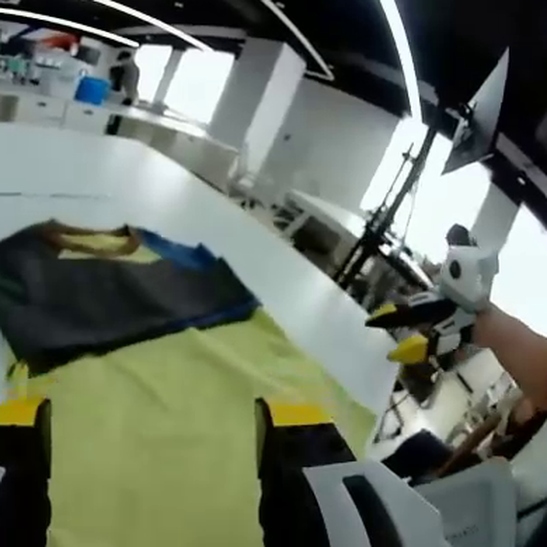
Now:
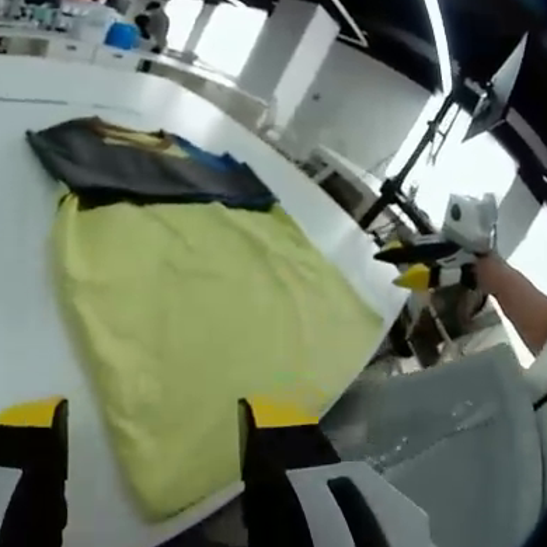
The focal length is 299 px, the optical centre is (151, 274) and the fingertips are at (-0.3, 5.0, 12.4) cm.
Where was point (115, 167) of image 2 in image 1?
[73, 303]
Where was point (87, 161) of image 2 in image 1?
[40, 300]
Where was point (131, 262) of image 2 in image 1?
[94, 447]
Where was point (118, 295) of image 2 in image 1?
[82, 493]
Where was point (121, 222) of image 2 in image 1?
[81, 383]
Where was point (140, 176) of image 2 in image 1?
[102, 311]
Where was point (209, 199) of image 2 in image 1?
[182, 327]
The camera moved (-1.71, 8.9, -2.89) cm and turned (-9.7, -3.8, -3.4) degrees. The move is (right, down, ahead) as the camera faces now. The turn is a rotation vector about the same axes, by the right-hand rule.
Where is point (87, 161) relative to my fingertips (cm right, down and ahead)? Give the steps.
In image 1: (40, 300)
Lens distortion: too large to triangulate
Depth by eye ≈ 28.7 cm
Right of the camera ≈ -6.6 cm
Down from the camera ≈ -11.6 cm
From the fingertips = (right, down, depth) − fingertips = (-6.6, -11.6, 28.7) − (-0.3, 5.0, 12.4) = (-6.3, -16.6, 16.3) cm
Between the fingers? no
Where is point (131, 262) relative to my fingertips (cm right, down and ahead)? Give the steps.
In image 1: (94, 447)
Lens distortion: too large to triangulate
Depth by eye ≈ 21.7 cm
Right of the camera = (x − centre x) × depth ÷ focal length = (131 − 151) × 21.7 ÷ 299 = -1.5 cm
Down from the camera = (y − centre y) × depth ÷ focal length = (262 − 274) × 21.7 ÷ 299 = -0.9 cm
From the fingertips = (right, down, depth) − fingertips = (-1.5, -0.9, 21.7) − (-0.3, 5.0, 12.4) = (-1.2, -5.9, 9.3) cm
Between the fingers? no
